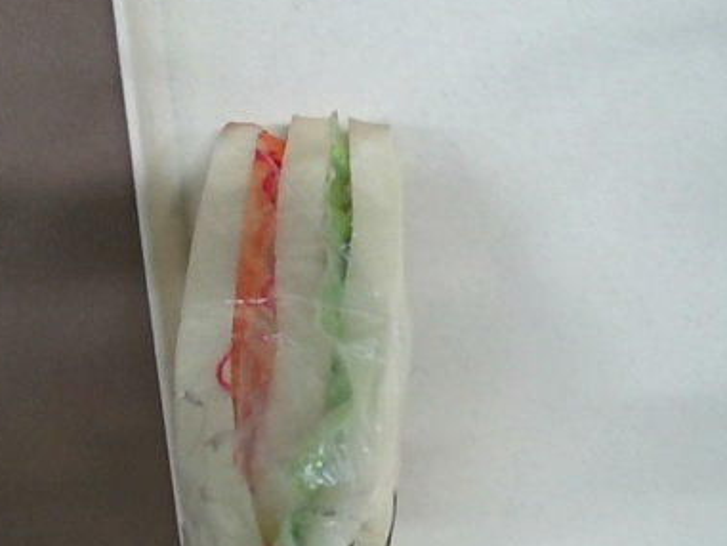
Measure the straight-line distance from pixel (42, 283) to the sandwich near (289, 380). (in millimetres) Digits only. 131
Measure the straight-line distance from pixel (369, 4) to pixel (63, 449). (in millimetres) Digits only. 167
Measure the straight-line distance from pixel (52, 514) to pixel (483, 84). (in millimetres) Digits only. 195
